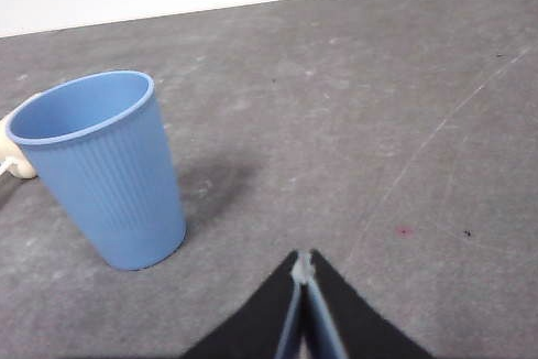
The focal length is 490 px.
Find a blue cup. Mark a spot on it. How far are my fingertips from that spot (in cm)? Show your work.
Where the fingertips would meet: pixel (304, 262), depth: about 13.4 cm
Blue cup: pixel (91, 136), depth: about 25.1 cm
Ahead = object depth - fingertip depth = 25.1 - 13.4 = 11.7 cm
Right of the fingertips: about -10.7 cm
Down from the fingertips: about -4.1 cm
Total distance = sqrt(ahead^2 + right^2 + down^2) = sqrt(11.7^2 + (-10.7)^2 + (-4.1)^2) = 16.4 cm
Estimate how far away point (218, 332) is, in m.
0.09
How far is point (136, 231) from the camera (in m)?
0.30
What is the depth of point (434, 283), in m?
0.27
